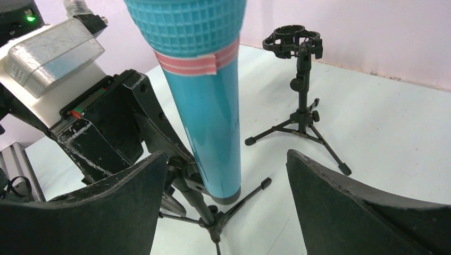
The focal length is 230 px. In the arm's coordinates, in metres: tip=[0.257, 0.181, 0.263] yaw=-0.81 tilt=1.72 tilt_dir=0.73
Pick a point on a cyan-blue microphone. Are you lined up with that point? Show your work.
Cyan-blue microphone: at (205, 106)
Spot straight below the gripper: (226, 154)
Offset right in the picture: about -0.001 m
Offset up in the picture: about -0.010 m (as if seen from straight overhead; perspective puts the point's pixel above the landing spot)
Picture right, in the arm's axes = (cos(yaw), sin(yaw)) = (cos(-0.81), sin(-0.81)) = (0.689, -0.724)
Picture up, in the arm's axes = (-sin(yaw), cos(yaw)) = (0.724, 0.689)
Move = offset right * picture right + offset up * picture up = -0.001 * (0.689, -0.724) + (-0.010) * (0.724, 0.689) = (-0.008, -0.006) m
Target = tip + move = (0.257, 0.181) + (-0.008, -0.006) = (0.249, 0.175) m
Length of the move = sqrt((-0.008)^2 + (-0.006)^2) = 0.010 m
Lined up (within 0.02 m)? 0.010 < 0.02, so yes
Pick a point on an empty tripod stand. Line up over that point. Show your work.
Empty tripod stand: at (300, 79)
Spot straight below the gripper: (226, 154)
Offset right in the picture: about 0.095 m
Offset up in the picture: about 0.207 m
Picture right, in the arm's axes = (cos(yaw), sin(yaw)) = (cos(-0.81), sin(-0.81)) = (0.689, -0.724)
Picture up, in the arm's axes = (-sin(yaw), cos(yaw)) = (0.724, 0.689)
Move = offset right * picture right + offset up * picture up = 0.095 * (0.689, -0.724) + 0.207 * (0.724, 0.689) = (0.215, 0.074) m
Target = tip + move = (0.257, 0.181) + (0.215, 0.074) = (0.472, 0.255) m
Length of the move = sqrt(0.215^2 + 0.074^2) = 0.227 m
Already lined up (within 0.02 m)? 0.227 >= 0.02, so no
